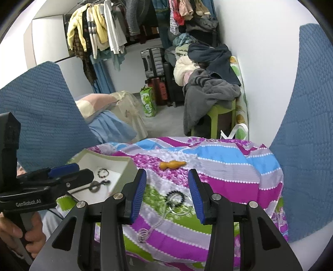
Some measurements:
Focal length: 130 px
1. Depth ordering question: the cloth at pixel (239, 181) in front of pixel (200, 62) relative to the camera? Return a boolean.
true
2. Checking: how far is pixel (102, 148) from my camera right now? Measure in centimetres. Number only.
49.3
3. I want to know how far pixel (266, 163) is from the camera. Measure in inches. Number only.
12.4
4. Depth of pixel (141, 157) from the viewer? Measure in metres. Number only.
0.465
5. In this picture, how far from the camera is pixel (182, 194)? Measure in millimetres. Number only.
341
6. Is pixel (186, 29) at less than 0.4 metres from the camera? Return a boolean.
false
